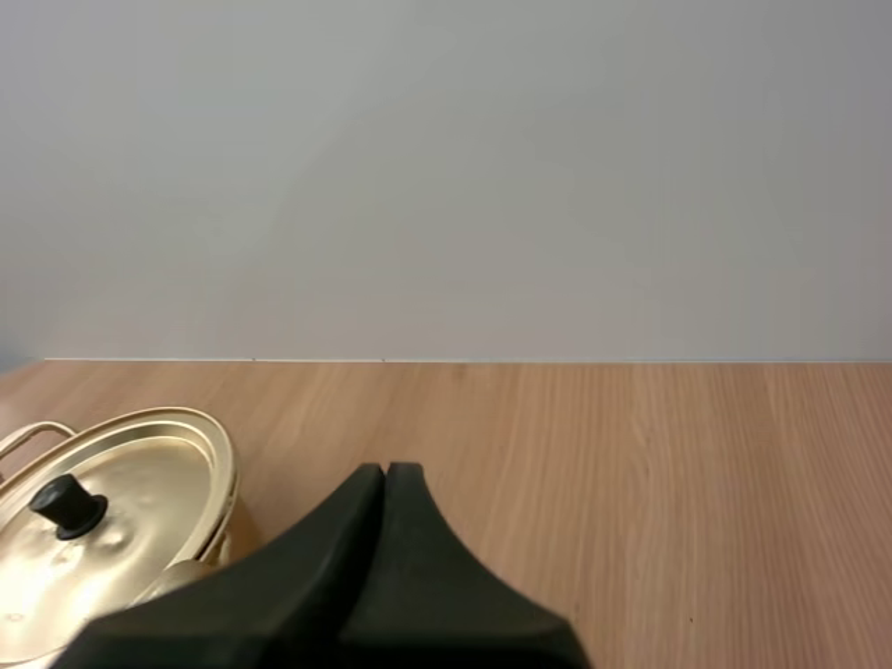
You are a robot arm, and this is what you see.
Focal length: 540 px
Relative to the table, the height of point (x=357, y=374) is 0.0 inches.
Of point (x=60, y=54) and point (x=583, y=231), point (x=60, y=54) is higher.
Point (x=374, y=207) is 5.5 inches above the table.
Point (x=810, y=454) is 0.0 inches above the table.
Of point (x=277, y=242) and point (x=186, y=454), point (x=277, y=242) is higher.
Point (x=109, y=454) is 2.7 inches above the table.
